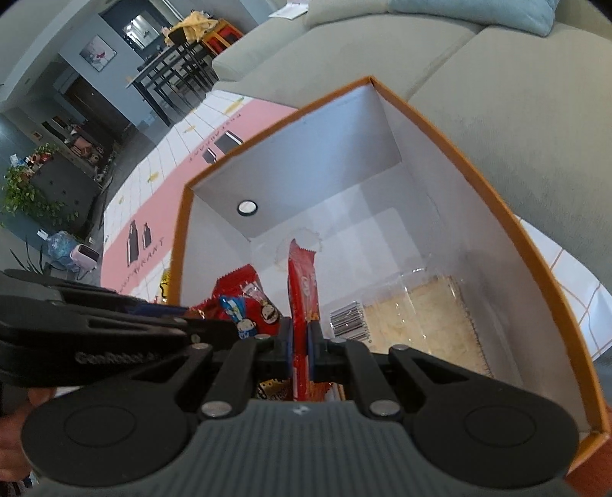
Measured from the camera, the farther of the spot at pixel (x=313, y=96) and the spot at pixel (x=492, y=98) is the spot at pixel (x=313, y=96).
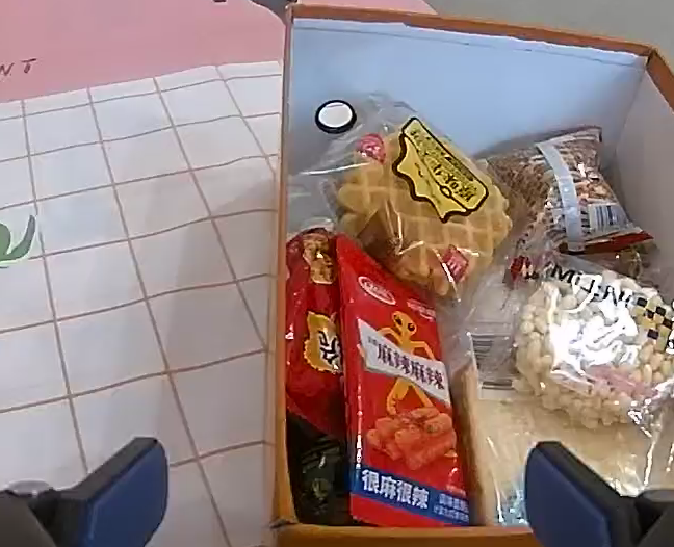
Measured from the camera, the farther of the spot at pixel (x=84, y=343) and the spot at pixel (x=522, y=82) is the spot at pixel (x=522, y=82).
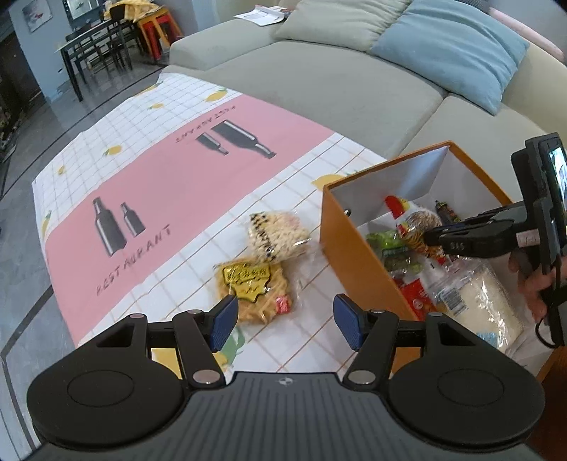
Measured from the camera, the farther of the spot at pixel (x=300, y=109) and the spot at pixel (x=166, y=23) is the spot at pixel (x=166, y=23).
